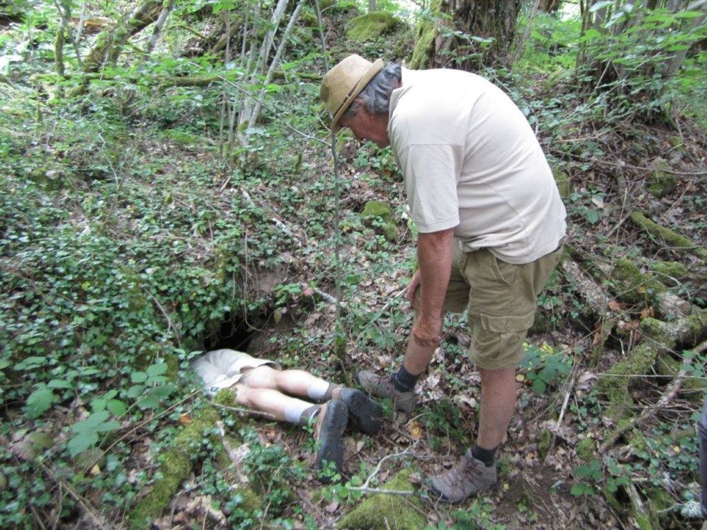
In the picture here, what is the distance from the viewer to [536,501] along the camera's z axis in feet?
9.22

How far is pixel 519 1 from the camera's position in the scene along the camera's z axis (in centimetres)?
549

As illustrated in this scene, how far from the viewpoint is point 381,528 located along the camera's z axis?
2465 mm

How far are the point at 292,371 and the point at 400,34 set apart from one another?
307 inches

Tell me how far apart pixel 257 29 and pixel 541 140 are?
343cm

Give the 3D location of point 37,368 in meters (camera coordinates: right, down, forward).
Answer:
(-1.96, 0.64, 2.72)

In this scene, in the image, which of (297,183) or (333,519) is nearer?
(333,519)

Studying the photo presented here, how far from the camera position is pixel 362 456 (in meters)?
3.08

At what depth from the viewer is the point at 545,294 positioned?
3.89 metres

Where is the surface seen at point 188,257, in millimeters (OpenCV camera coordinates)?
(-1526, -71, 4055)

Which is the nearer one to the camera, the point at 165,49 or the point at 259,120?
the point at 259,120

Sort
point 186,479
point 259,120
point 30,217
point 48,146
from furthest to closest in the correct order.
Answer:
point 259,120
point 48,146
point 30,217
point 186,479

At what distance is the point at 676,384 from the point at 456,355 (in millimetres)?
1572

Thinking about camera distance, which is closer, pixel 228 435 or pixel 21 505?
pixel 21 505

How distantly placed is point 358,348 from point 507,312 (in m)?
1.68

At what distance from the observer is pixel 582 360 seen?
361 cm

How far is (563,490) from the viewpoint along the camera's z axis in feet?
9.41

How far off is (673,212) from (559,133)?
1.51 meters

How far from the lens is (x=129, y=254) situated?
3834 mm

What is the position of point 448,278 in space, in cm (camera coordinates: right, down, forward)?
(51, 7, 232)

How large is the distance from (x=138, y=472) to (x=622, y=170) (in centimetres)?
557

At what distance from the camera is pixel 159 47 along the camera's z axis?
7656mm

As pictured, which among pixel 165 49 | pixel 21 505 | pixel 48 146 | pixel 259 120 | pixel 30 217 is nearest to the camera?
pixel 21 505
